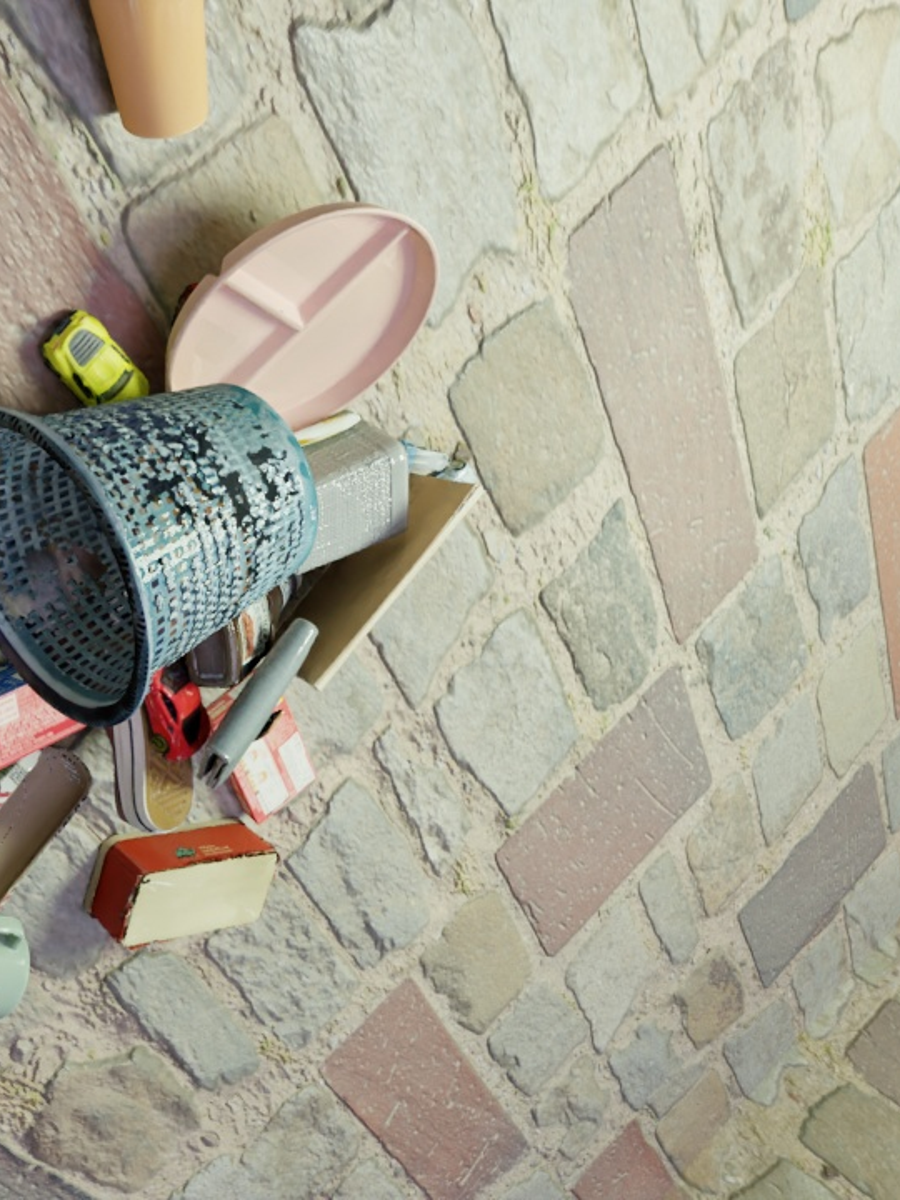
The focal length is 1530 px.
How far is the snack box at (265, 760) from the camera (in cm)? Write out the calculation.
Opposite edges: (234, 690), (277, 813)
Actual size ≈ 12.0 cm
Size in the image = √((277 - 234)² + (813 - 690)²) = 130 px
Depth = focal length · actual size / size in the image = 1530 · 12.0 / 130 = 141.2 cm
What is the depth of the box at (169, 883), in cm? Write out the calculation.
Opposite edges: (84, 896), (276, 870)
Actual size ≈ 17.5 cm
Size in the image = √((276 - 84)² + (896 - 870)²) = 194 px
Depth = focal length · actual size / size in the image = 1530 · 17.5 / 194 = 138.0 cm
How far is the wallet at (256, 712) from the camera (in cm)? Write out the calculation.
Opposite edges: (310, 620), (202, 782)
Actual size ≈ 15.3 cm
Size in the image = √((310 - 202)² + (782 - 620)²) = 195 px
Depth = focal length · actual size / size in the image = 1530 · 15.3 / 195 = 120.0 cm
